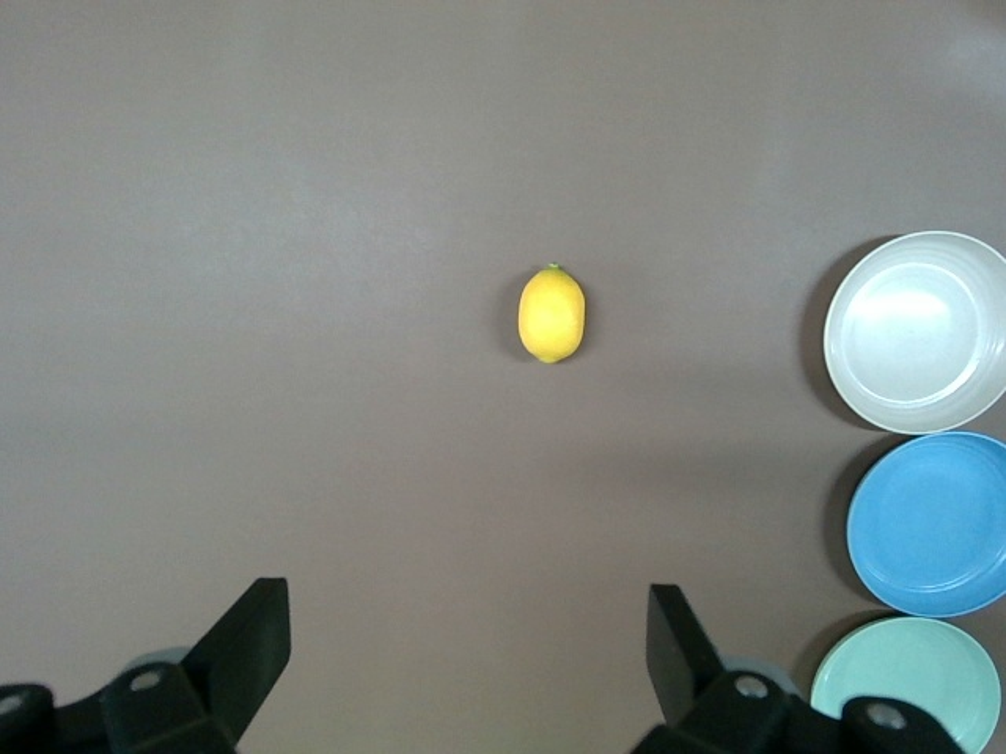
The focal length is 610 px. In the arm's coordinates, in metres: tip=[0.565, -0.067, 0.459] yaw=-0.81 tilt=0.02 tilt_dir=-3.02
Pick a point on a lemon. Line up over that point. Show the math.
Lemon: pixel (554, 305)
Going straight down, the gripper lands at: (504, 397)
Gap right in the picture ~ 0.049 m
Gap up in the picture ~ 0.090 m
Picture right, in the arm's axes = (cos(yaw), sin(yaw)) = (cos(-0.81), sin(-0.81)) = (0.689, -0.724)
Picture up, in the arm's axes = (-sin(yaw), cos(yaw)) = (0.724, 0.689)
Move = gap right * picture right + gap up * picture up = 0.049 * (0.689, -0.724) + 0.090 * (0.724, 0.689) = (0.099, 0.027) m
Target = tip + move = (0.565, -0.067) + (0.099, 0.027) = (0.664, -0.040) m
Length of the move = sqrt(0.099**2 + 0.027**2) = 0.103 m
Lined up already (within 0.02 m)? 0.103 >= 0.02, so no
